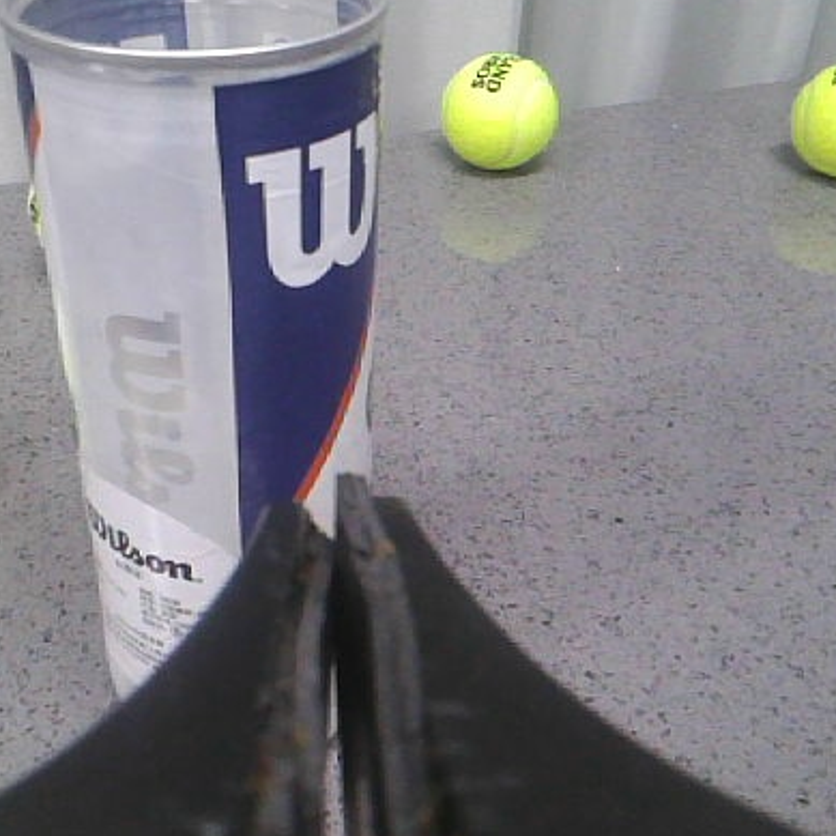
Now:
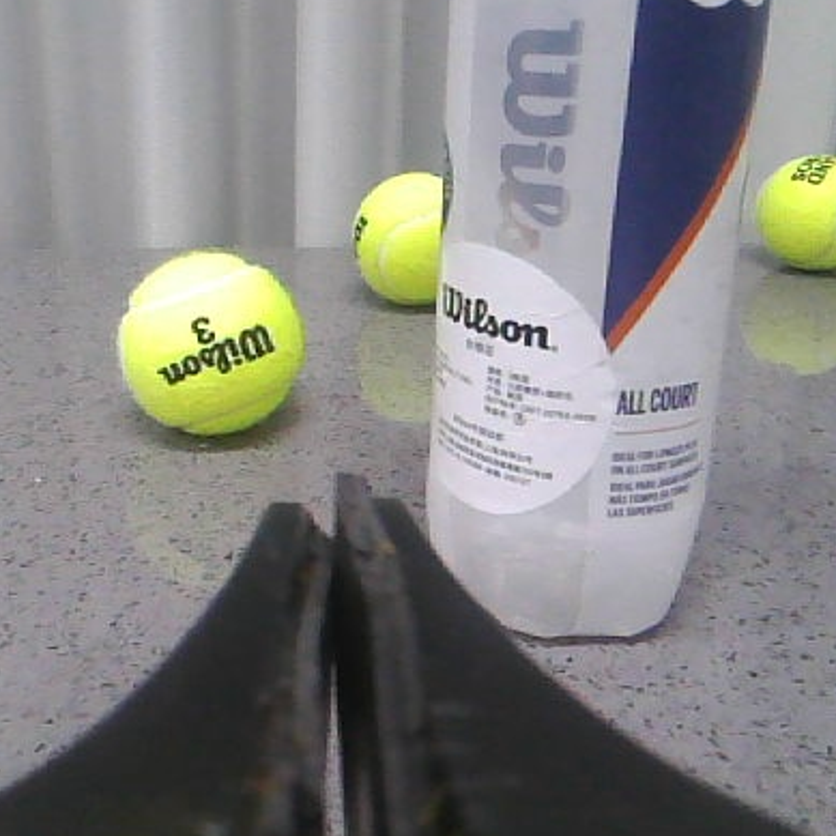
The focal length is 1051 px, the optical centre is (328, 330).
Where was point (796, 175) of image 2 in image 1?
[475, 81]
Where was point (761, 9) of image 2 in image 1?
[362, 261]
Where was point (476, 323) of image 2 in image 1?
[121, 549]
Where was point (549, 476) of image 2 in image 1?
hidden
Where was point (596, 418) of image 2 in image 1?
hidden
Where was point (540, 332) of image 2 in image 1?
[183, 567]
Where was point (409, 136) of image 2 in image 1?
hidden
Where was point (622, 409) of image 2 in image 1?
hidden
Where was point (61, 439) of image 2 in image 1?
out of view
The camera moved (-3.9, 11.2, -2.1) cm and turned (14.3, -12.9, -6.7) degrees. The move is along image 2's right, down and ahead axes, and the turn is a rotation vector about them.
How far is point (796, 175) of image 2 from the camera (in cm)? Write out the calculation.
In image 1: (475, 81)
Lens distortion: small
Corrected for the turn = (475, 81) rotated by (-14.3, 12.9, 6.7) degrees = (736, 375)
Parallax in y = 375 - 175 = 200 px
Pixels from centre = 375 - 330 = 45 px
Depth = (focal length * move down - pixels from centre * move ahead) / parallax = (1051 * 11.2 - 45 * (-2.1)) / 200 = (11771.2 - (-94.5)) / 200 = 11865.7 / 200 = 59.3 cm
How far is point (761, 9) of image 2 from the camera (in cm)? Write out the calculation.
In image 1: (362, 261)
Lens distortion: small
Corrected for the turn = (362, 261) rotated by (-14.3, 12.9, 6.7) degrees = (600, 548)
Parallax in y = 548 - 9 = 539 px
Pixels from centre = 548 - 330 = 218 px
Depth = (focal length * move down - pixels from centre * move ahead) / parallax = (1051 * 11.2 - 218 * (-2.1)) / 539 = (11771.2 - (-457.8)) / 539 = 12229 / 539 = 22.7 cm
